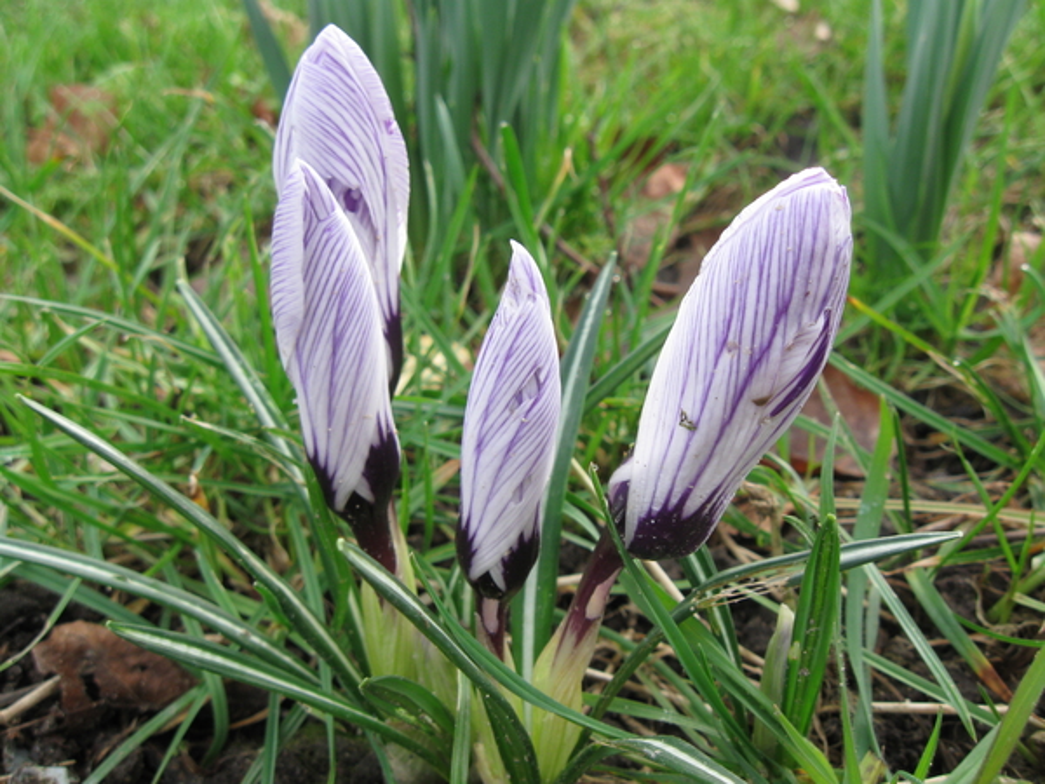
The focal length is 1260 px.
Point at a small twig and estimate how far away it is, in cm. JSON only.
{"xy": [930, 709], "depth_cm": 16.5}
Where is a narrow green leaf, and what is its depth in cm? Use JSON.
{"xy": [220, 539], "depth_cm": 15.4}
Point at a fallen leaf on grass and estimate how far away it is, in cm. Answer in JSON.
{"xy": [107, 669], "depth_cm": 17.6}
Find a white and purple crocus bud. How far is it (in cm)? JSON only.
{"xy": [335, 356], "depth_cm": 12.9}
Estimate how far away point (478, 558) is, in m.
0.14
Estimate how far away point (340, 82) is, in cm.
13.6
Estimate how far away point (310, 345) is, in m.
0.13
